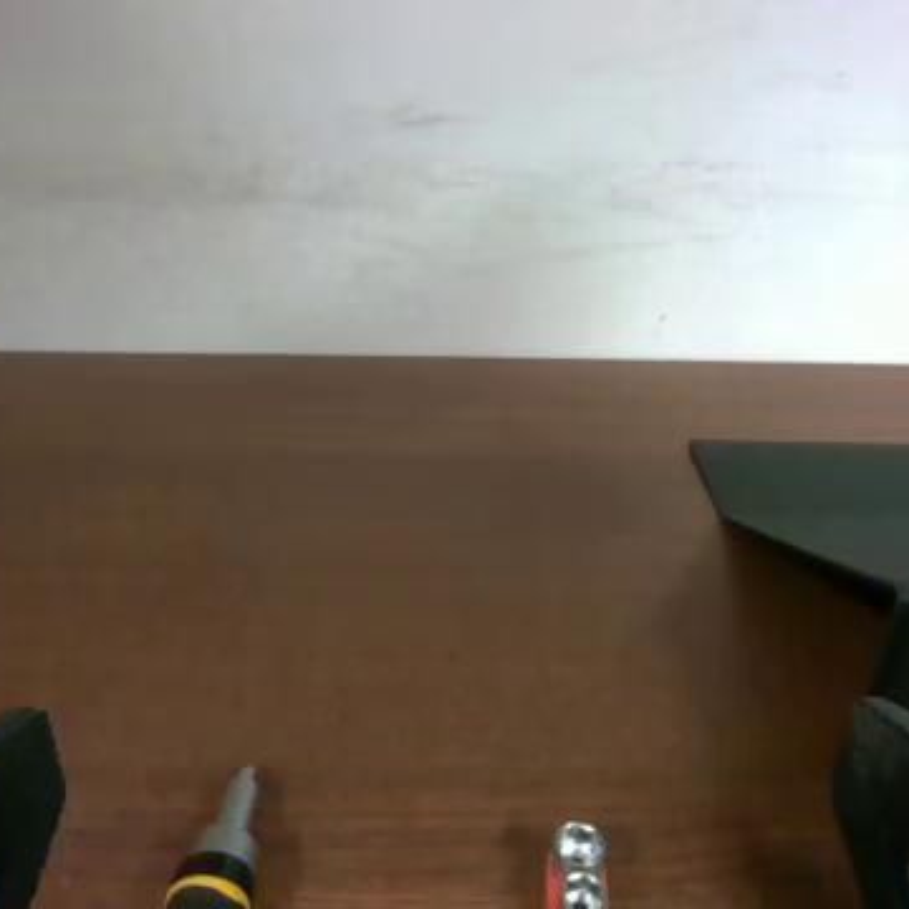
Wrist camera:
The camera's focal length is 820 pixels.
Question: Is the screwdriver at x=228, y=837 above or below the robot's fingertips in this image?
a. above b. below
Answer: b

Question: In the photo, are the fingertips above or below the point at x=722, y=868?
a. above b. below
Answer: a

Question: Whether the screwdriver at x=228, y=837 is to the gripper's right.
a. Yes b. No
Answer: b

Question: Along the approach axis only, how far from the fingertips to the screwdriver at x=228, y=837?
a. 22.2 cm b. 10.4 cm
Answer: b

